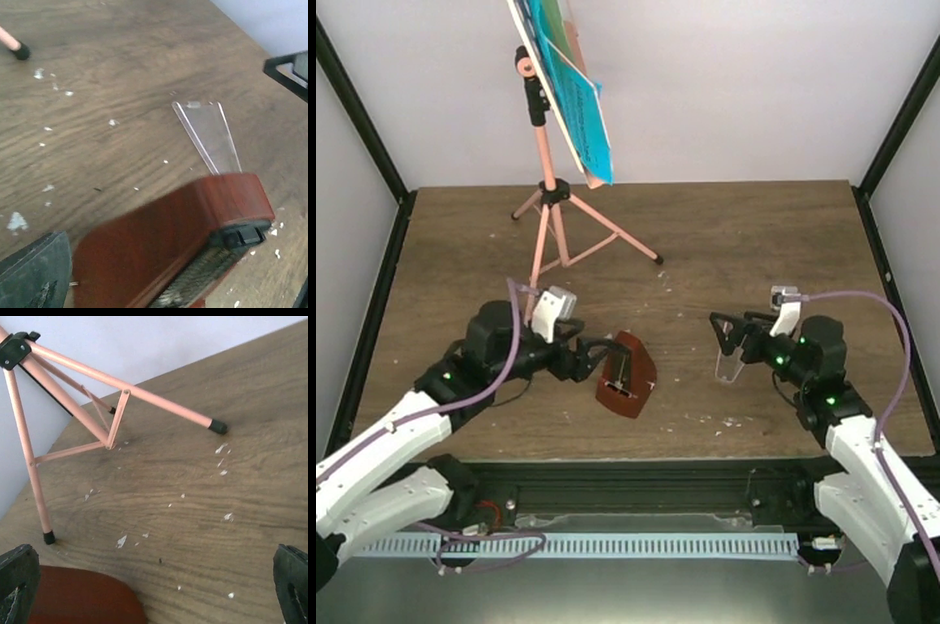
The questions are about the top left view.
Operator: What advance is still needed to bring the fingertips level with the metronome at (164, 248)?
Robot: ~1.5 inches.
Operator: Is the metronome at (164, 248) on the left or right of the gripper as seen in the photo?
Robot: Left.
